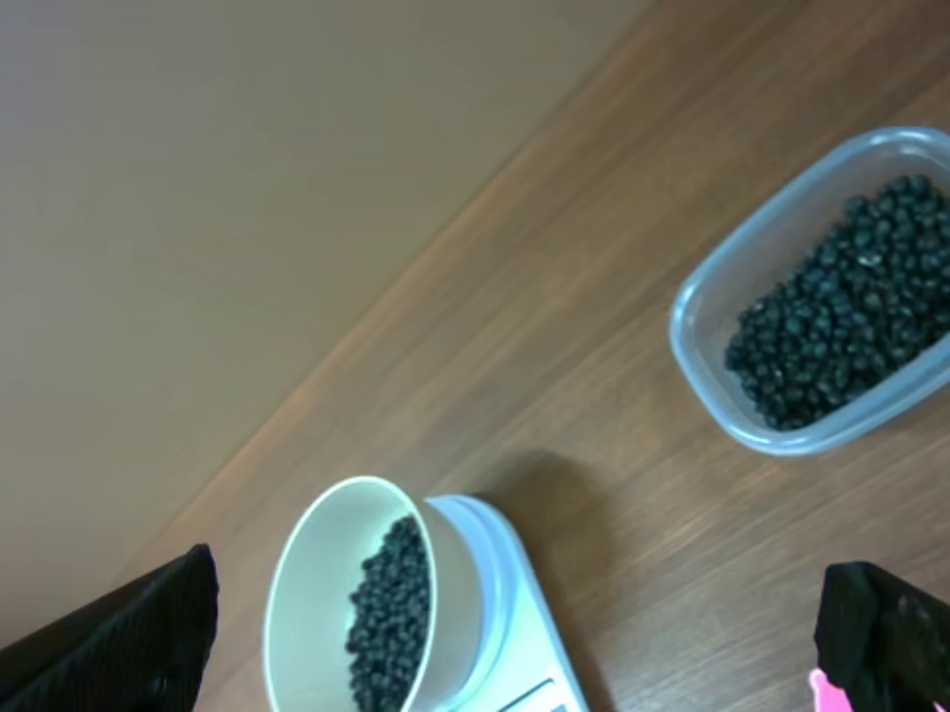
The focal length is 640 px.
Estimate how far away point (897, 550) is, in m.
0.308
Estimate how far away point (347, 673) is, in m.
0.442
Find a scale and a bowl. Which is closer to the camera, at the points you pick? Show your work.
Scale: pixel (519, 681), depth: about 38.9 cm
Bowl: pixel (757, 258), depth: about 34.0 cm
Compare the depths: 34.0 < 38.9
Answer: bowl
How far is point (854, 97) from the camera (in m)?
0.397
